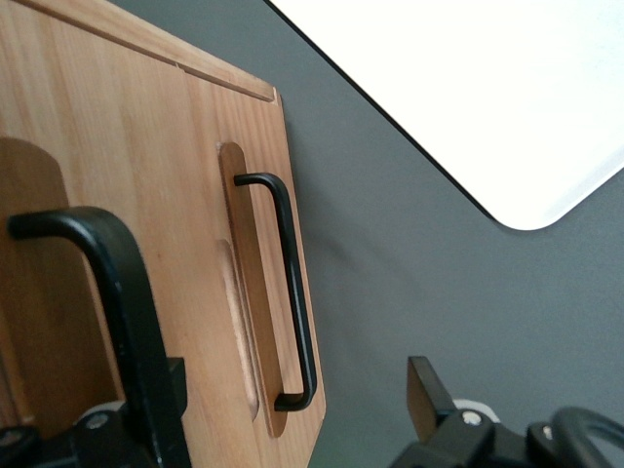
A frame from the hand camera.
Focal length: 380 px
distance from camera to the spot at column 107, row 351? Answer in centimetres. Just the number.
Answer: 13.0
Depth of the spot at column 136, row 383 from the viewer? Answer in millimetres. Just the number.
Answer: 103
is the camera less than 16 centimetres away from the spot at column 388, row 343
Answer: nope
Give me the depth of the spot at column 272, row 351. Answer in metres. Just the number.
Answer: 0.277
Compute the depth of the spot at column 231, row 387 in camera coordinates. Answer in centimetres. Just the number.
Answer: 22.1
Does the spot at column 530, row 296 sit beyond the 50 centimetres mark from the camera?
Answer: nope
